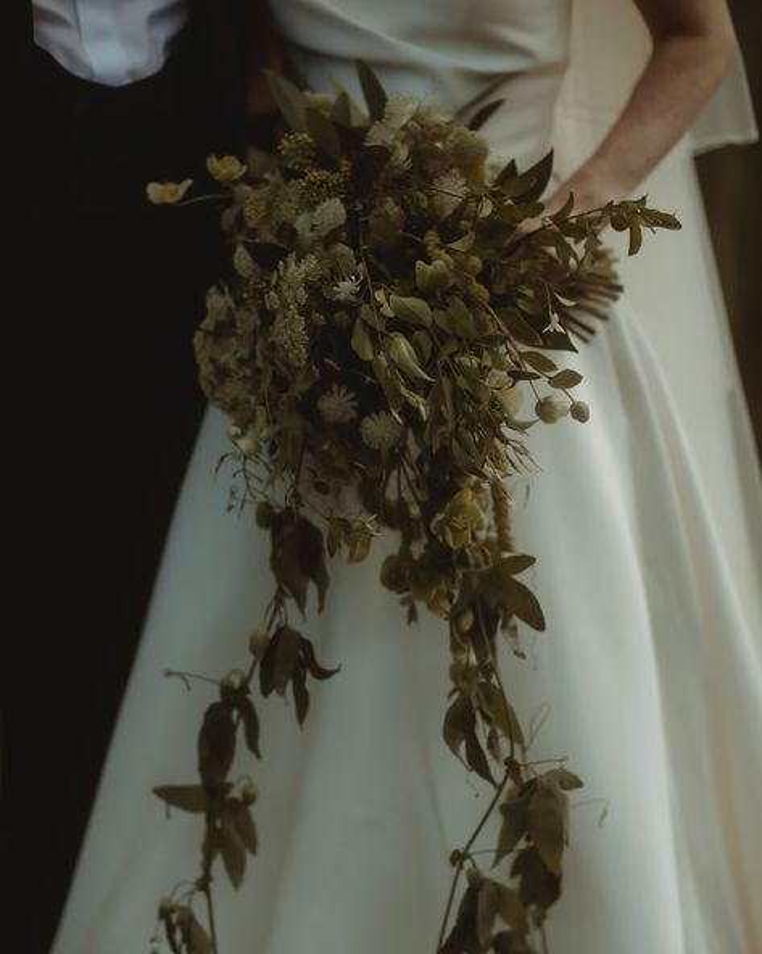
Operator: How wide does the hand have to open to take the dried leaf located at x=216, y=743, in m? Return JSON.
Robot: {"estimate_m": 0.03}
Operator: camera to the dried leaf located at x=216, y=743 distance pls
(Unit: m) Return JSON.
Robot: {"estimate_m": 1.89}
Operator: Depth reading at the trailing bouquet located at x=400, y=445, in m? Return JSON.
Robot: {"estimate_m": 1.78}
